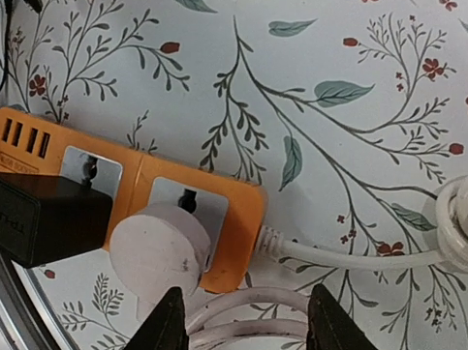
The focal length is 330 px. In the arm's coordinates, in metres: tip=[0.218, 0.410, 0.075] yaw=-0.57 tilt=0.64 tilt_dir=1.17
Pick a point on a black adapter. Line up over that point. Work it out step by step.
Black adapter: pixel (43, 219)
Spot straight below the gripper: (261, 261)
Gap right in the image ≈ -0.066 m
Gap up in the image ≈ 0.024 m
Image right, in the arm's axes = (cos(yaw), sin(yaw)) = (cos(-0.57), sin(-0.57)) = (0.842, -0.540)
Image up, in the arm's axes = (-sin(yaw), cos(yaw)) = (0.540, 0.842)
Move = gap right * image right + gap up * image up = -0.066 * (0.842, -0.540) + 0.024 * (0.540, 0.842) = (-0.043, 0.056) m
Goal = tip + move = (0.218, 0.410) + (-0.043, 0.056) = (0.175, 0.466) m
Length of the move = sqrt((-0.043)^2 + 0.056^2) = 0.071 m
Already lined up (within 0.02 m)? 0.071 >= 0.02, so no
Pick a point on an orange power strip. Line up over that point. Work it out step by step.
Orange power strip: pixel (28, 144)
Spot straight below the gripper: (261, 261)
Gap right in the image ≈ -0.117 m
Gap up in the image ≈ 0.058 m
Image right, in the arm's axes = (cos(yaw), sin(yaw)) = (cos(-0.57), sin(-0.57)) = (0.842, -0.540)
Image up, in the arm's axes = (-sin(yaw), cos(yaw)) = (0.540, 0.842)
Move = gap right * image right + gap up * image up = -0.117 * (0.842, -0.540) + 0.058 * (0.540, 0.842) = (-0.067, 0.112) m
Goal = tip + move = (0.218, 0.410) + (-0.067, 0.112) = (0.151, 0.522) m
Length of the move = sqrt((-0.067)^2 + 0.112^2) = 0.131 m
Already lined up (within 0.02 m)? 0.131 >= 0.02, so no
